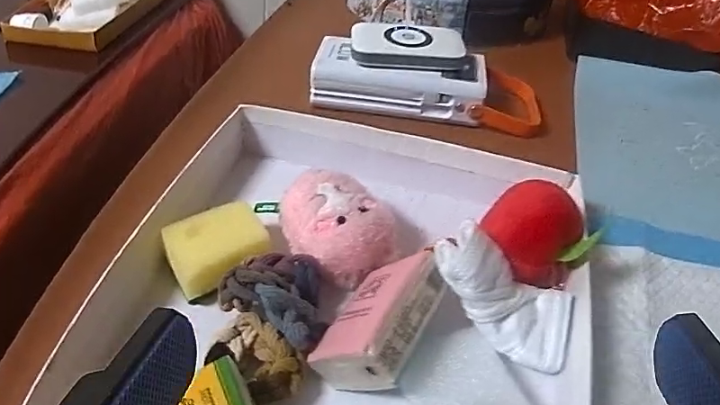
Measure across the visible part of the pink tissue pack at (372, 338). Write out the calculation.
Real span ≈ 8.6 cm
Edge pixels: (341, 390), (428, 248)
Span in the image = √((428 − 341)² + (390 − 248)²) = 167 px
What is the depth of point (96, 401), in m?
0.074
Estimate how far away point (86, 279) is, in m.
0.292
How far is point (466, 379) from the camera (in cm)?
26.5
